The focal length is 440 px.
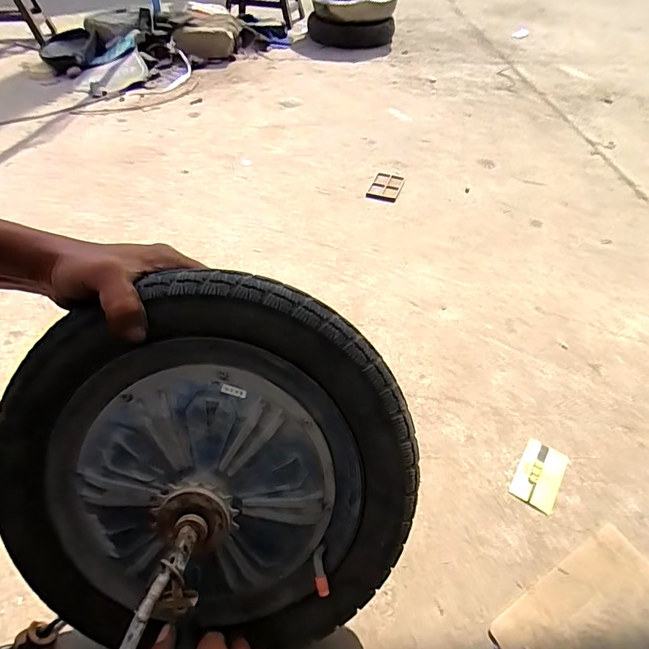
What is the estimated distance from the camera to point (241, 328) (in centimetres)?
32.6

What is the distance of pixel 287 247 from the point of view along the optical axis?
2.600 feet

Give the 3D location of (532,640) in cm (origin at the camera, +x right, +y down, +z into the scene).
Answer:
(20.3, 30.8, 42.7)

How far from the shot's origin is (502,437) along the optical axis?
569mm

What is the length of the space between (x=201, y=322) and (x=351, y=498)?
0.196m

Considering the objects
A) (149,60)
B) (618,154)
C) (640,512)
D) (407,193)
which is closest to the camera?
(640,512)

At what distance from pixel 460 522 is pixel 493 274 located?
424 mm

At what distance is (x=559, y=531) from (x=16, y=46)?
185.0cm

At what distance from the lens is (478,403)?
0.600 m

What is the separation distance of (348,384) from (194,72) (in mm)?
1220

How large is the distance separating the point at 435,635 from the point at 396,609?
4.2 centimetres

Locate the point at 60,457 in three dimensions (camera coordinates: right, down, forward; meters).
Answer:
(-0.210, 0.106, 0.350)

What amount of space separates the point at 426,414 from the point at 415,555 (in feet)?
0.578

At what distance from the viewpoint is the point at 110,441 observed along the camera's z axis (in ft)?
1.121

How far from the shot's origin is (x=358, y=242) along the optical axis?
2.640 feet

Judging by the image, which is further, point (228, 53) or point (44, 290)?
point (228, 53)

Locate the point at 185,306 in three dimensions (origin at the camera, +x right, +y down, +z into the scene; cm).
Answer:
(-10.1, -1.3, 31.7)

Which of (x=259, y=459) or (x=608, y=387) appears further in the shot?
(x=608, y=387)

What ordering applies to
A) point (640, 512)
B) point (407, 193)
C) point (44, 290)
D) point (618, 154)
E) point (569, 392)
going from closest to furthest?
1. point (44, 290)
2. point (640, 512)
3. point (569, 392)
4. point (407, 193)
5. point (618, 154)

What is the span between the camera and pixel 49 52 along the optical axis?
1.268m

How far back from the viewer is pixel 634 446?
55.9cm

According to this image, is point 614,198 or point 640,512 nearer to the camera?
point 640,512

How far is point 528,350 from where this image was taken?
2.158 ft
